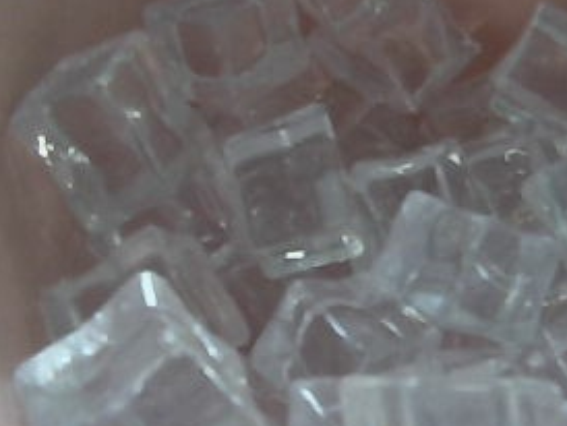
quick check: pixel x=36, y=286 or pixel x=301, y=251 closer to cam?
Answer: pixel x=36, y=286
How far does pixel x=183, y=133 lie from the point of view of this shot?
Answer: about 16.9 cm
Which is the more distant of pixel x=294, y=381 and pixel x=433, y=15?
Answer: pixel x=433, y=15
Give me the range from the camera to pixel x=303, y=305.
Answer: about 16.9 cm
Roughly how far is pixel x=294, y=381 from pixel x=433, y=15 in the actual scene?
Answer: about 9.1 cm
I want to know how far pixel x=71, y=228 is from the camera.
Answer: about 16.1 cm
